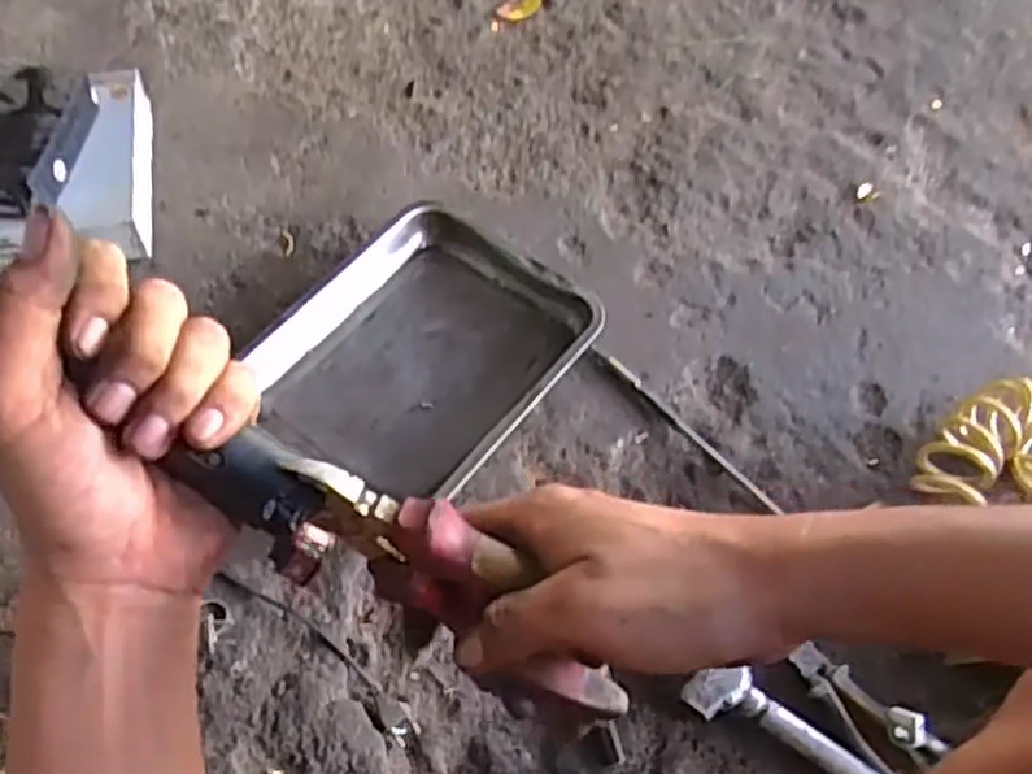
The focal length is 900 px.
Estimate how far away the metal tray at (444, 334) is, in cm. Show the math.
Endpoints: (504, 246), (315, 456)
Physical size ≈ 29.7 cm
Size in the image = √((504 - 315)² + (456 - 246)²) = 283 px
Distance = focal length × physical size / size in the image = 900 × 29.7 / 283 = 94.5 cm
